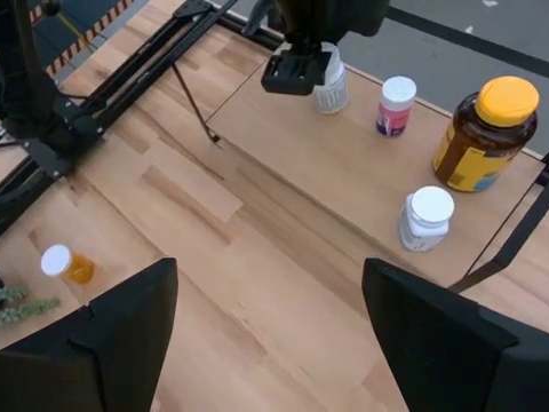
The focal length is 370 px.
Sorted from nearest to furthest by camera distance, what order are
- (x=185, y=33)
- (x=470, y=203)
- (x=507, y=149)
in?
(x=507, y=149) → (x=470, y=203) → (x=185, y=33)

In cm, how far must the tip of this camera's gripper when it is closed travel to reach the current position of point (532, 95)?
35.6

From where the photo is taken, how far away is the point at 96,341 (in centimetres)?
5.8

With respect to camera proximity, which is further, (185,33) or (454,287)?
(185,33)

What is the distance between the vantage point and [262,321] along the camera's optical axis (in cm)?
48.7

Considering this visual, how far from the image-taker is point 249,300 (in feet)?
1.64

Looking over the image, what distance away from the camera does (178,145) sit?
2.041 feet

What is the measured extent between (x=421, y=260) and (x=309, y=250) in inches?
5.55

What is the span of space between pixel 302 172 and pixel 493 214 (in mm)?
231

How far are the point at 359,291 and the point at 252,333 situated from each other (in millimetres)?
148

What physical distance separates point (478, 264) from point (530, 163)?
137 mm

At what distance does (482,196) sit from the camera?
1.526ft

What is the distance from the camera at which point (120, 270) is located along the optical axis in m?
0.55

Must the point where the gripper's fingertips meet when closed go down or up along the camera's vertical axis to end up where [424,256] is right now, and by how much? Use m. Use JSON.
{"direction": "down", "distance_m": 0.040}

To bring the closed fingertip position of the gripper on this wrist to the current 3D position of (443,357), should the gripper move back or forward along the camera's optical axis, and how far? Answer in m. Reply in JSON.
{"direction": "back", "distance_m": 0.034}

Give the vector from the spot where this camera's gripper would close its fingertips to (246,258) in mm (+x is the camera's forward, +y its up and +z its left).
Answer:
(416, -54, 41)

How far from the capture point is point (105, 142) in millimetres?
650

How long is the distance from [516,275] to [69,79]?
832mm

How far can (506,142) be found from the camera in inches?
14.81

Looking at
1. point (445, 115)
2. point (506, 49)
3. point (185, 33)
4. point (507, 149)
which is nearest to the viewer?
point (507, 149)

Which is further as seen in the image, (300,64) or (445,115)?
(445,115)

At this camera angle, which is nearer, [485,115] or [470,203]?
[485,115]

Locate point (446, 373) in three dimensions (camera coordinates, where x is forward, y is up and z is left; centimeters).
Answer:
(7.4, -3.2, -3.3)

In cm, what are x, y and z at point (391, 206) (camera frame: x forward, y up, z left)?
(47.9, -0.1, -14.4)

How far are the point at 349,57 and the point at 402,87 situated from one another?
137.1 cm

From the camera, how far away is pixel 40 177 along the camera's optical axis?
2.019ft

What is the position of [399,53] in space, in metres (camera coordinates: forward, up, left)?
(1.673, 0.663, -0.539)
